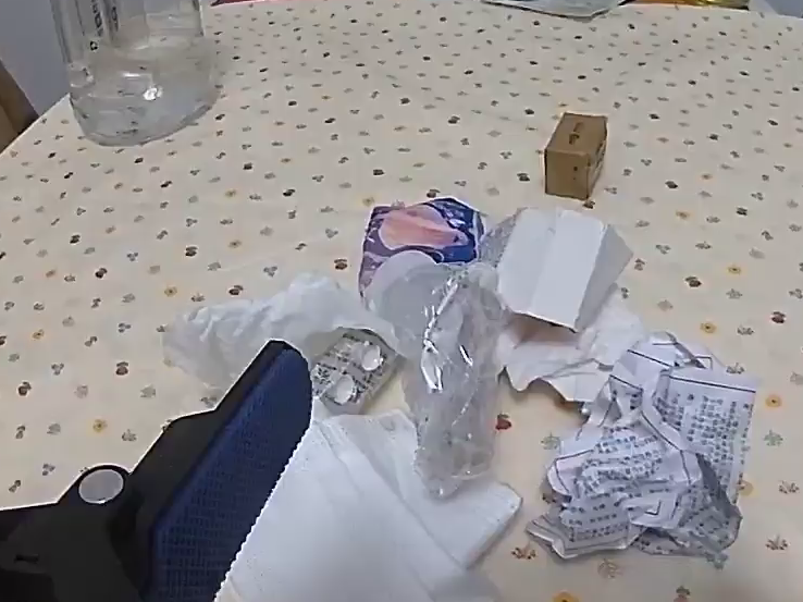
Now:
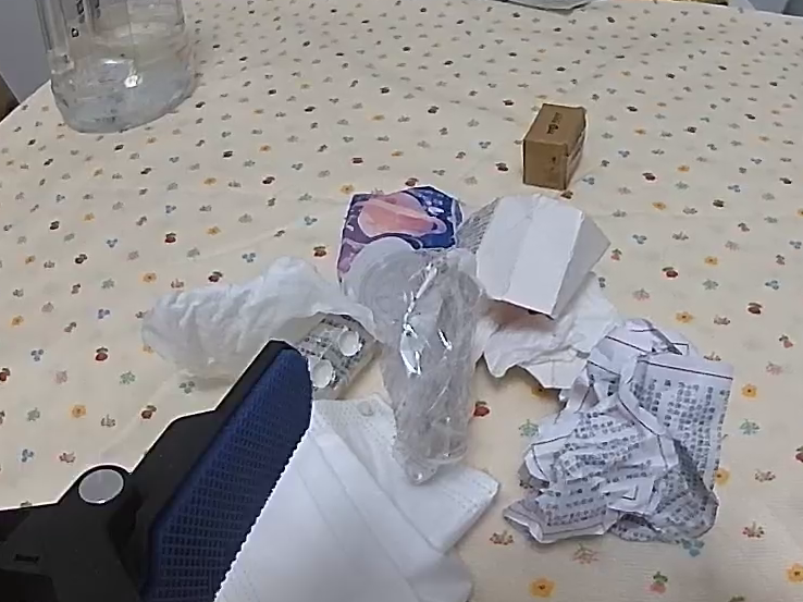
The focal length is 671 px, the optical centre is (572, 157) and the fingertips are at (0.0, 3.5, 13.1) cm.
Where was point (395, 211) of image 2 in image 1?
[417, 224]
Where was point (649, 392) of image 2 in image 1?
[672, 406]
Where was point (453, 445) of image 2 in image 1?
[475, 462]
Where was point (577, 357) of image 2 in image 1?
[600, 370]
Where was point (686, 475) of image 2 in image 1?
[709, 489]
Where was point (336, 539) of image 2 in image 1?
[357, 553]
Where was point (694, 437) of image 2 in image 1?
[718, 451]
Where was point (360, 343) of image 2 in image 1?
[381, 357]
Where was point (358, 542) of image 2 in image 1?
[379, 556]
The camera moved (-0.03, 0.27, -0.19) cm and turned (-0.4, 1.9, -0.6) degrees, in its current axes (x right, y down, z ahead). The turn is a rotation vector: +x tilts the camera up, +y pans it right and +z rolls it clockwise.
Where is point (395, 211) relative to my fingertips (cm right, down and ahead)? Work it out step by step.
Same point in image 1: (417, 224)
Lens distortion: small
With the camera's turn undone = (417, 224) rotated by (0.4, -1.9, 0.6) degrees = (393, 218)
Disparity in y = 218 - 211 = 7 px, too small to triangulate
Depth ≈ 32.1 cm
Right of the camera ≈ -8.7 cm
Down from the camera ≈ 2.7 cm
Offset = (right, down, depth) - fingertips = (-8.7, 2.7, 32.1) - (0.0, 3.5, 13.1) = (-8.7, -0.8, 19.0) cm
Between the fingers? no
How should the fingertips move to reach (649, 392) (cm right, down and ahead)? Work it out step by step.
Same point in image 1: (672, 406)
Lens distortion: small
With the camera's turn undone = (672, 406) rotated by (0.4, -1.9, 0.6) degrees = (647, 401)
Disparity in y = 401 - 392 = 9 px, too small to triangulate
Depth ≈ 20.2 cm
Right of the camera ≈ 2.4 cm
Down from the camera ≈ 7.4 cm
Offset = (right, down, depth) - fingertips = (2.4, 7.4, 20.2) - (0.0, 3.5, 13.1) = (2.4, 3.9, 7.1) cm
Between the fingers? no
